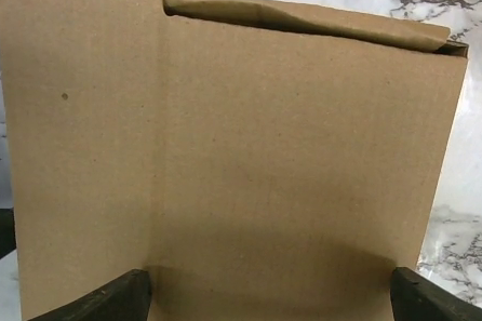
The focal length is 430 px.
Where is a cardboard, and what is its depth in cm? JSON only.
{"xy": [240, 148], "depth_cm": 13.5}
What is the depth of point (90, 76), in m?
0.127
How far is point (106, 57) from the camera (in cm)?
12.5
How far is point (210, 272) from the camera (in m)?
0.149
